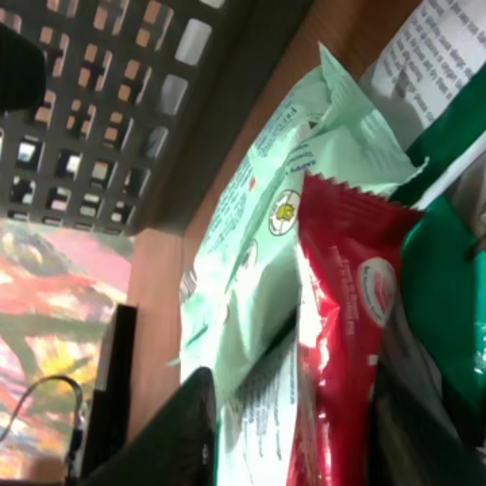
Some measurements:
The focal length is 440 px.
What would it take, sideways and vertically, for the arm to point at the packet at (327, 137)?
Answer: 13 mm right and 47 mm up to line up with the packet at (327, 137).
After a 110 mm push forward along its pointing axis, is the end effector still shy of the packet at (327, 137)?
Answer: no
